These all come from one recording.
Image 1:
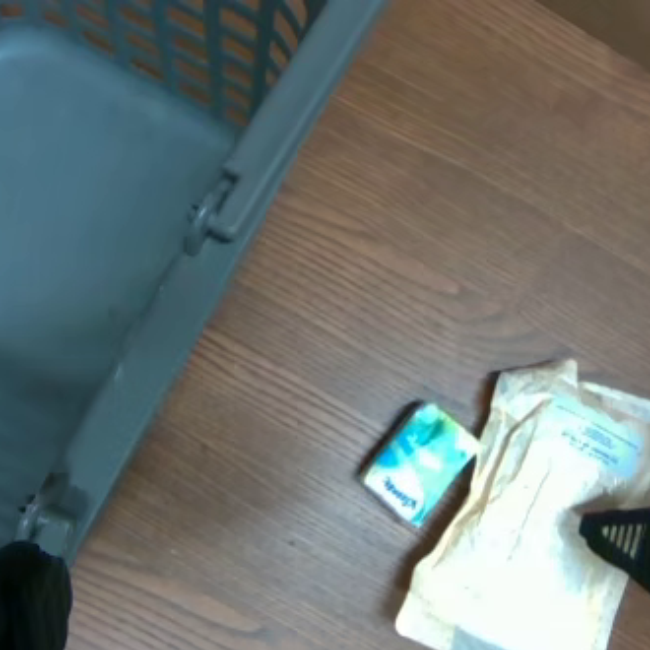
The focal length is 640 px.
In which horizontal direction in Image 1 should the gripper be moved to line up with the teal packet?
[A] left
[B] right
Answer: B
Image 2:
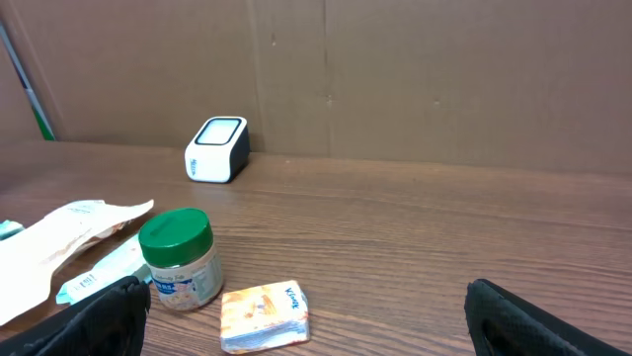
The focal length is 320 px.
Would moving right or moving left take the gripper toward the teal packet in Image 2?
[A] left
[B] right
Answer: A
